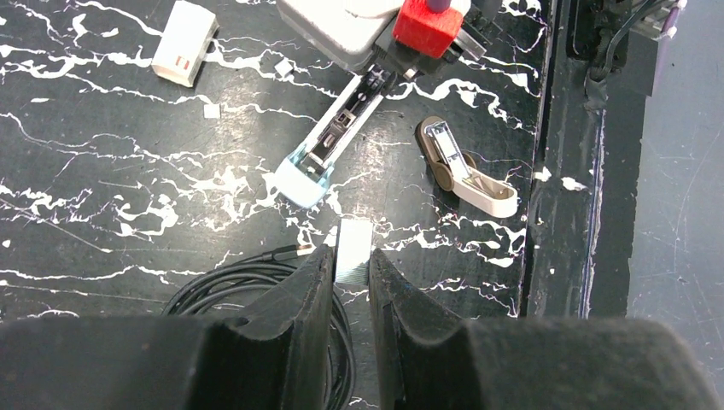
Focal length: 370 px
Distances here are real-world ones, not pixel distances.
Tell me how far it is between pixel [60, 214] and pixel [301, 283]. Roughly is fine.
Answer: 25cm
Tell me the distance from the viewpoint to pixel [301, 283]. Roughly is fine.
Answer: 10cm
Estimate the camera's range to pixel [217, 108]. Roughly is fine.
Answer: 29cm
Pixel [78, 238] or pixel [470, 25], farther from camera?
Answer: pixel [78, 238]
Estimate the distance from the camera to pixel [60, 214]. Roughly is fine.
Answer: 26cm
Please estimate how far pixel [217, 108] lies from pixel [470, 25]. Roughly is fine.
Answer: 20cm
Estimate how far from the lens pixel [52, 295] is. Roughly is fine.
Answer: 26cm
